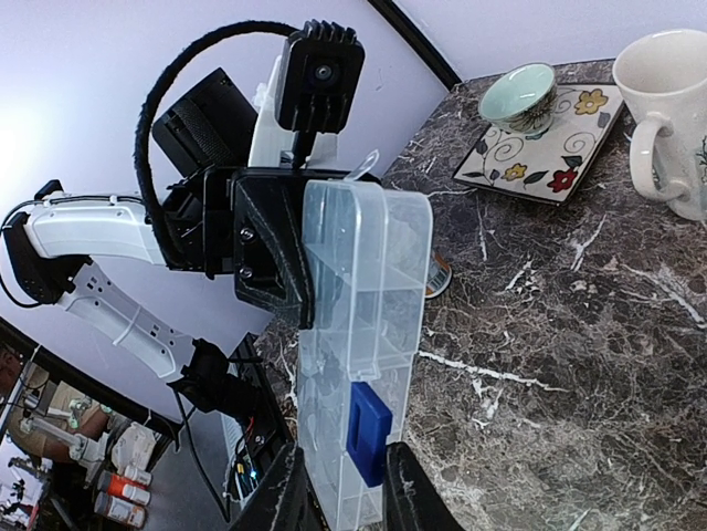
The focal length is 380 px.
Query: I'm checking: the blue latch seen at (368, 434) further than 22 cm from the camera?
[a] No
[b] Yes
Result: a
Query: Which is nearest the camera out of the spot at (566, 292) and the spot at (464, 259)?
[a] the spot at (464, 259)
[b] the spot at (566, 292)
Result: b
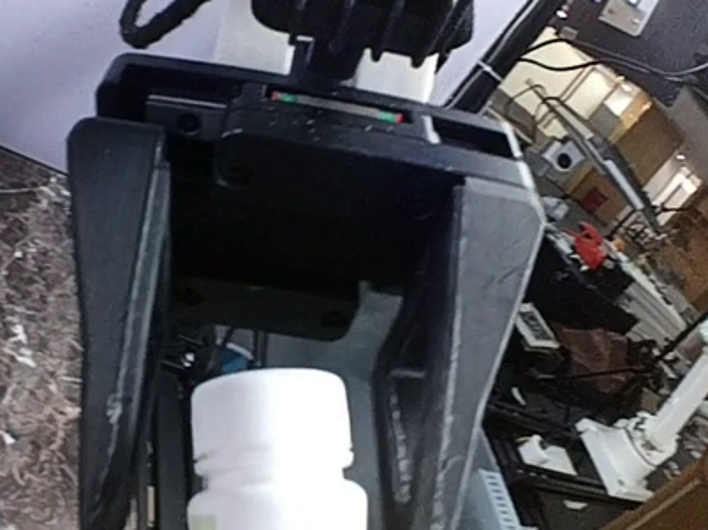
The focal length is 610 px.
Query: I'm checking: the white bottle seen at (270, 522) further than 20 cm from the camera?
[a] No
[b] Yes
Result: a
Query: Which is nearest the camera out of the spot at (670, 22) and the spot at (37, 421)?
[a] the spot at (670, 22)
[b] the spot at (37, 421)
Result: b
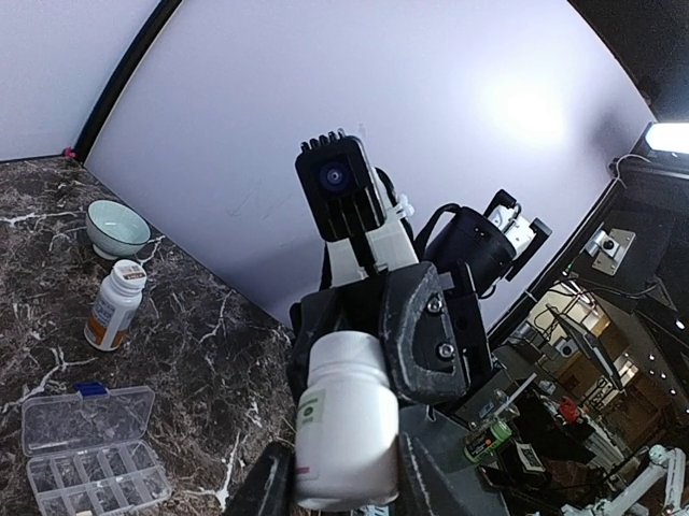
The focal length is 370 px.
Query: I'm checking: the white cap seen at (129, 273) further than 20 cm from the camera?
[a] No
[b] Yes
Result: b
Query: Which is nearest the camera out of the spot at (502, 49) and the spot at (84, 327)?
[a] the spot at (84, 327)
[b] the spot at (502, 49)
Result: a
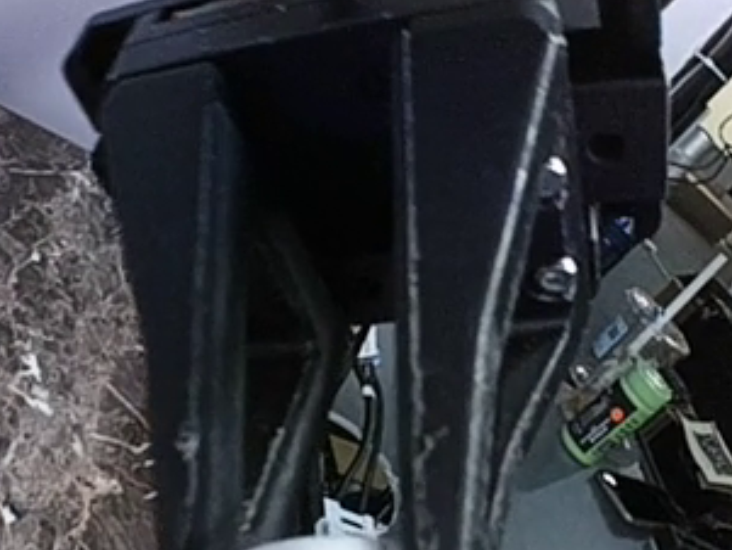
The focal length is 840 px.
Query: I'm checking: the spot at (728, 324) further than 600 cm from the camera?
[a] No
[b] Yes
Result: a
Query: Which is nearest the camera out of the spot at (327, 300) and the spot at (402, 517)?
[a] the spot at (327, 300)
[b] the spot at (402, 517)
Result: b
